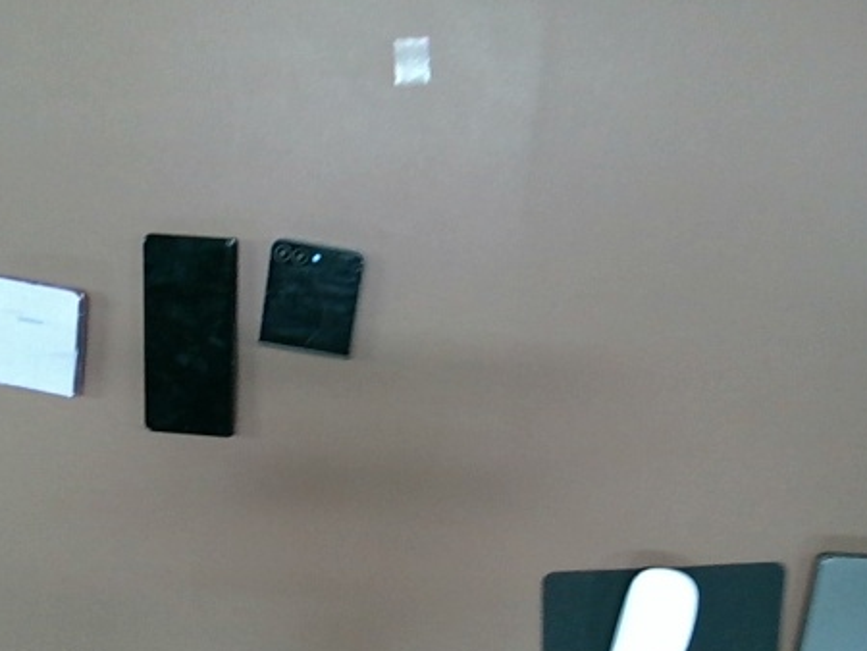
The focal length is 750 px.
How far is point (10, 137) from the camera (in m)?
0.552
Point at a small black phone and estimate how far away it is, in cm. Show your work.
Pixel: (187, 270)
Edge pixels: (189, 235), (189, 432)
Apparent size = 432 - 235 = 197 px
True size ≈ 15.6 cm
Distance from the camera = focal length × true size / apparent size = 750 × 15.6 / 197 = 59.4 cm
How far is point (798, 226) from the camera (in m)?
0.553
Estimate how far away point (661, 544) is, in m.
0.626
